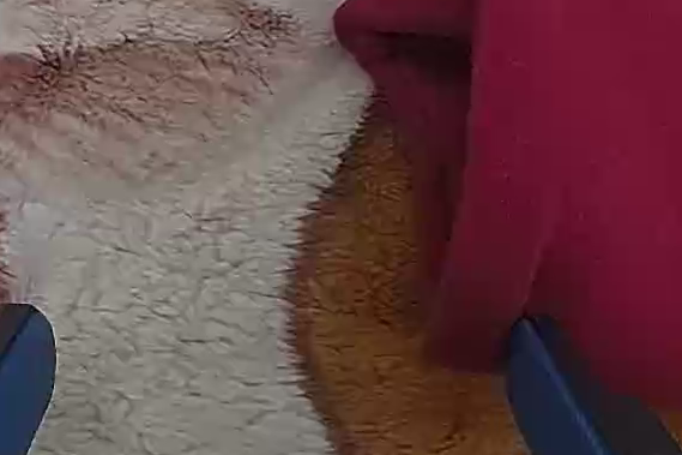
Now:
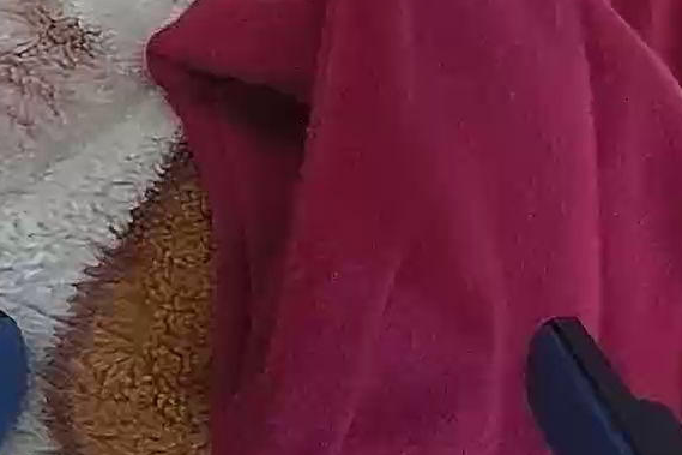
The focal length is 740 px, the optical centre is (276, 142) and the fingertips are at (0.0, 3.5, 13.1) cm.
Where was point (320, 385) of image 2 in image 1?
[500, 293]
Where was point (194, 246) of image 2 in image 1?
[397, 179]
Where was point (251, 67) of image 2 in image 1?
[420, 23]
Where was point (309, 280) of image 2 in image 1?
[483, 200]
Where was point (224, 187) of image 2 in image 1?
[416, 127]
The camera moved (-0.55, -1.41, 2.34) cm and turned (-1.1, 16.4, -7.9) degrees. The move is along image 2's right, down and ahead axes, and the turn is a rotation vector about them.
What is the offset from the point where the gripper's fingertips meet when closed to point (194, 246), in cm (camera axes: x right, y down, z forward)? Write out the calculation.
In image 1: (397, 179)
Lens distortion: small
Corrected for the turn = (397, 179) rotated by (1.1, -16.4, 7.9) degrees = (179, 166)
Parallax in y = 166 − 246 = -80 px
Pixels from centre = 166 − 142 = 24 px
Depth = (focal length × move down − pixels from centre × move ahead) / parallax = (740 × (-1.41) − 24 × 2.34) / (-80) = (-1043.4 − 56.16) / (-80) = -1099.56 / (-80) = 13.7 cm
Right of the camera = (x − centre x) × depth / focal length = (194 − 276) × 13.7 / 740 = -1.5 cm
Down from the camera = (y − centre y) × depth / focal length = (246 − 142) × 13.7 / 740 = 1.9 cm
From the fingertips = (right, down, depth) − fingertips = (-1.5, 1.9, 13.7) − (0.0, 3.5, 13.1) = (-1.5, -1.6, 0.6) cm
Would closing now pinch that exact spot? maybe
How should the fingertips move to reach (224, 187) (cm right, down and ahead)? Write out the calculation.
In image 1: (416, 127)
Lens distortion: small
Corrected for the turn = (416, 127) rotated by (1.1, -16.4, 7.9) degrees = (205, 118)
Parallax in y = 118 − 187 = -69 px
Pixels from centre = 118 − 142 = -24 px
Depth = (focal length × move down − pixels from centre × move ahead) / parallax = (740 × (-1.41) − (-24) × 2.34) / (-69) = (-1043.4 − (-56.16)) / (-69) = -987.24 / (-69) = 14.3 cm
Right of the camera = (x − centre x) × depth / focal length = (224 − 276) × 14.3 / 740 = -1.0 cm
Down from the camera = (y − centre y) × depth / focal length = (187 − 142) × 14.3 / 740 = 0.9 cm
From the fingertips = (right, down, depth) − fingertips = (-1.0, 0.9, 14.3) − (0.0, 3.5, 13.1) = (-1.0, -2.6, 1.2) cm
Would closing now pinch that exact spot? no
